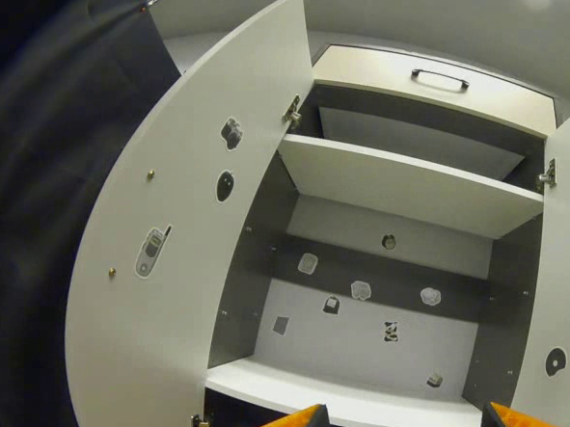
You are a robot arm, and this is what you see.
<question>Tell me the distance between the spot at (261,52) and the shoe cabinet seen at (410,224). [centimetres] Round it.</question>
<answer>54cm</answer>
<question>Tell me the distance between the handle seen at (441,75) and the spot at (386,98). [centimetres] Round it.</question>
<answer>13cm</answer>
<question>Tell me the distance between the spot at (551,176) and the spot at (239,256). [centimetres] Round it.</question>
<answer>53cm</answer>
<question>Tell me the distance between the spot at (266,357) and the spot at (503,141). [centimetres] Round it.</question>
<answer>75cm</answer>
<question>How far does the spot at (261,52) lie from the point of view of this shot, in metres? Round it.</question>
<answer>0.35m</answer>
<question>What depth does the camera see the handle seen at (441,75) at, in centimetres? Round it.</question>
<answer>49cm</answer>
